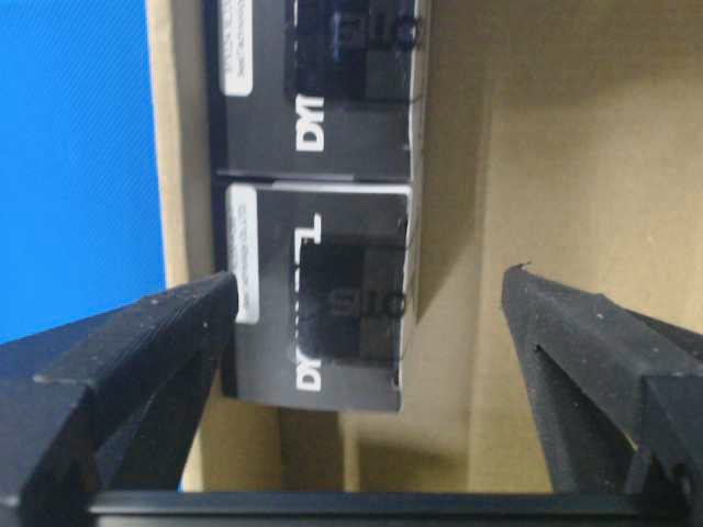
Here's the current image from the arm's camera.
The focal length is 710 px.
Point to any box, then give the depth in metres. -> (320, 298), 0.177 meters
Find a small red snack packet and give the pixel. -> There isn't a small red snack packet in this view.
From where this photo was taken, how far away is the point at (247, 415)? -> The point at (247, 415) sits about 0.214 meters away.
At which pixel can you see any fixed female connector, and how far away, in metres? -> This photo doesn't show any fixed female connector.
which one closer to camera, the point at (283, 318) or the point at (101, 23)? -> The point at (283, 318) is the nearer one.
